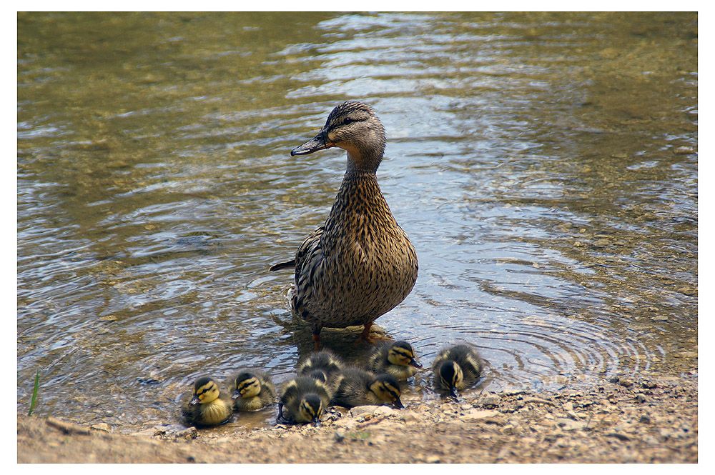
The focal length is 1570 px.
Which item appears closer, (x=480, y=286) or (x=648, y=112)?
(x=480, y=286)

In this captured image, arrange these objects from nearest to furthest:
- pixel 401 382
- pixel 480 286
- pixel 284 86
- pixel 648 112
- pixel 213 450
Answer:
pixel 213 450 → pixel 401 382 → pixel 480 286 → pixel 648 112 → pixel 284 86

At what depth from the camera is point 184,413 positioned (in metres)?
9.70

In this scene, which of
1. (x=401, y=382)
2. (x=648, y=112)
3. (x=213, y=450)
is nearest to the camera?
(x=213, y=450)

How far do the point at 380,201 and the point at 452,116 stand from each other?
10.4 metres

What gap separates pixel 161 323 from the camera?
40.4ft

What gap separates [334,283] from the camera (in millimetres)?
10695

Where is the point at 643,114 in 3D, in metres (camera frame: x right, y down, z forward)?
(3.66, -1.58, 20.16)

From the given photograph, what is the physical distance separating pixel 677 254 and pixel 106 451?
23.1 ft

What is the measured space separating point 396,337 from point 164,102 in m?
11.8

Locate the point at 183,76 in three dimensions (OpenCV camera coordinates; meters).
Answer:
(-2.77, -2.56, 25.00)

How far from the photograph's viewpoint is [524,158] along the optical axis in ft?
60.0

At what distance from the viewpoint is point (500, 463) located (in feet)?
24.7

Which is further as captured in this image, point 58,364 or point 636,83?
point 636,83

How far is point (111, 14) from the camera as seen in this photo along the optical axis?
3137cm

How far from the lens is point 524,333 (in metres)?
11.4

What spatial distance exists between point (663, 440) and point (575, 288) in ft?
16.0

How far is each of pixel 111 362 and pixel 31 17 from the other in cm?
2067

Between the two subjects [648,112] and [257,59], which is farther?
[257,59]

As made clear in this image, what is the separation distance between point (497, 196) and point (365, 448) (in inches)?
343

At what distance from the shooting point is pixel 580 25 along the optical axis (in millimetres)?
29062

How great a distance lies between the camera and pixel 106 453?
7625 mm

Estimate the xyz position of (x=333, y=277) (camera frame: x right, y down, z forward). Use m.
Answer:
(-0.16, 0.27, 10.69)
